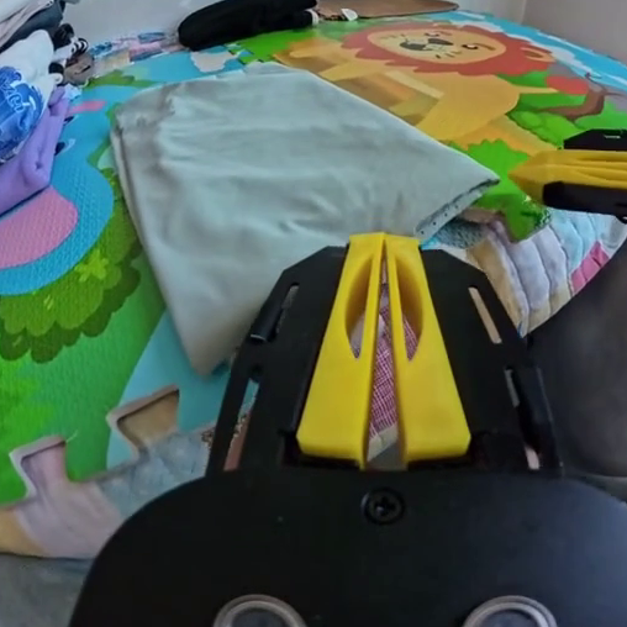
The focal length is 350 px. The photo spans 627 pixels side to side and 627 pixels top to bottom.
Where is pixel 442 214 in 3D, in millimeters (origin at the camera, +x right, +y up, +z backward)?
(98, 75, -245)

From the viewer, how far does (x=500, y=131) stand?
320mm

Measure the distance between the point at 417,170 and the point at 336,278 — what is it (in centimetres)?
21.1

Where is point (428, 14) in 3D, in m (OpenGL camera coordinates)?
(0.320, 0.918, -0.761)

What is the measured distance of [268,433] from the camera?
7.2cm

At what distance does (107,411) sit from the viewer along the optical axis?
0.21 m

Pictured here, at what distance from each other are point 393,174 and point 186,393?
228 mm

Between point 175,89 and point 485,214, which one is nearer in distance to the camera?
point 485,214

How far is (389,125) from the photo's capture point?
0.30 meters

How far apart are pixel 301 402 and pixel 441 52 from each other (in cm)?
70.9

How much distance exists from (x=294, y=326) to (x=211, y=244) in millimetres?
183

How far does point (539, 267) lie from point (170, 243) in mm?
323

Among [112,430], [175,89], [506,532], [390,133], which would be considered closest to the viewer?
[506,532]

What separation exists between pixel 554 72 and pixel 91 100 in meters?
0.90

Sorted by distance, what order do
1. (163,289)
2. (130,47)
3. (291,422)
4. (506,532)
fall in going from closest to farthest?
(506,532) → (291,422) → (163,289) → (130,47)

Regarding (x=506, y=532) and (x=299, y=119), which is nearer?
(x=506, y=532)

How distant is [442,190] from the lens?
0.810 ft

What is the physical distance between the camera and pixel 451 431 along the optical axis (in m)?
0.07

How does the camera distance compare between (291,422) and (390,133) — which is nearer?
(291,422)

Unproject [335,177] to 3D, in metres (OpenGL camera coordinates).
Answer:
(0.016, 0.114, -0.278)

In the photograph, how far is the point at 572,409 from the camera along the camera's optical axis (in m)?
0.38

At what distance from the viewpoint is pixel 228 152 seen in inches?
12.38

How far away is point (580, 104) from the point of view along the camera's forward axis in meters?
0.35
